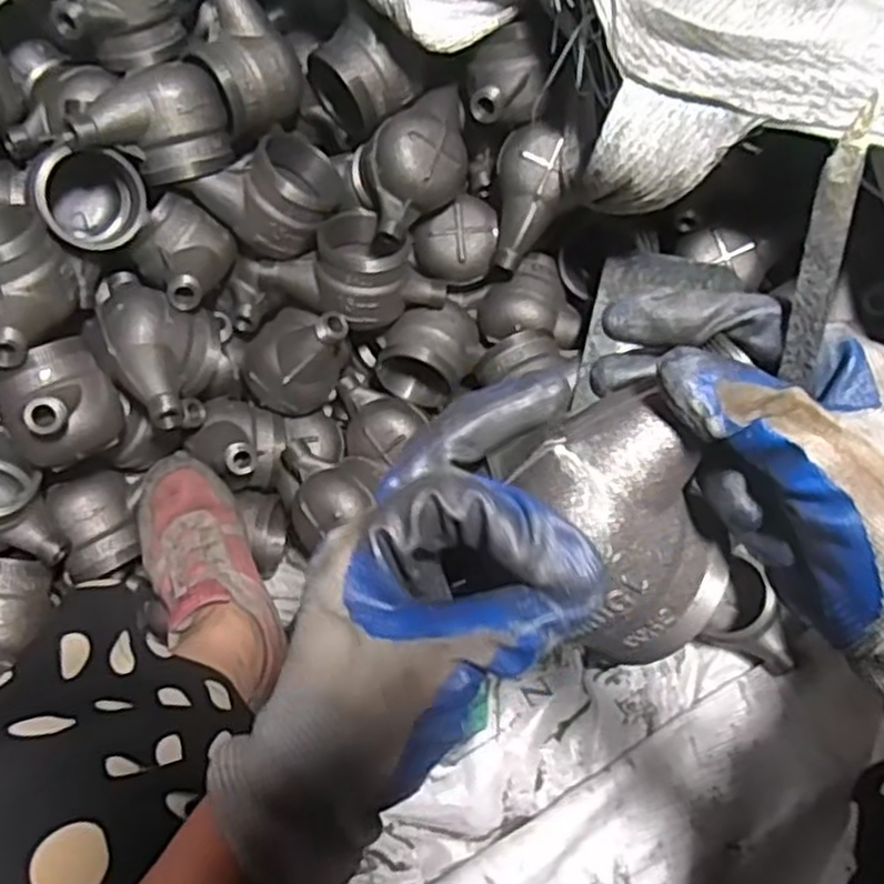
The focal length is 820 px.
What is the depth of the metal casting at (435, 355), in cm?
75.4
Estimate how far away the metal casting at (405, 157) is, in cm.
68.7
